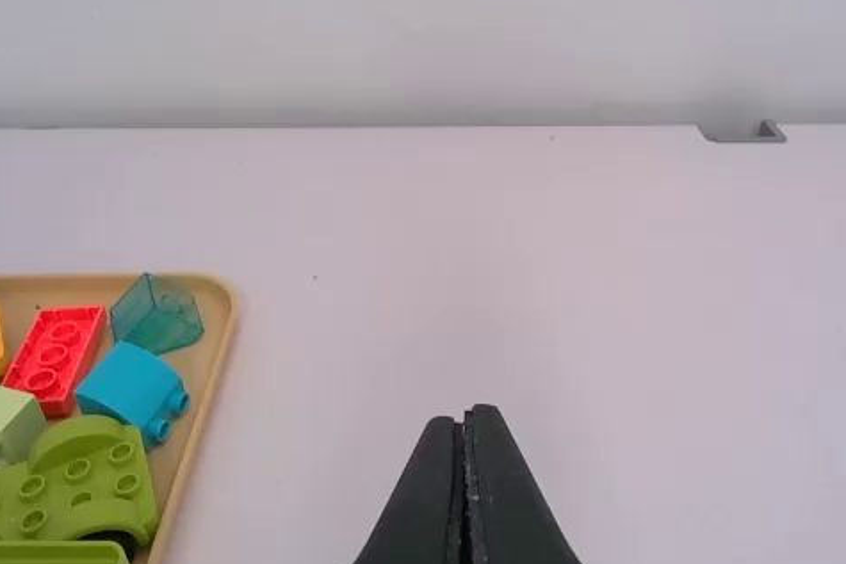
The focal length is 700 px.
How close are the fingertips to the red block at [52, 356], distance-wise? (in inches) 12.2
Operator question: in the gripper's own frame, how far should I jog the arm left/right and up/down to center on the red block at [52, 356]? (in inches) left 7.8; down 5.6
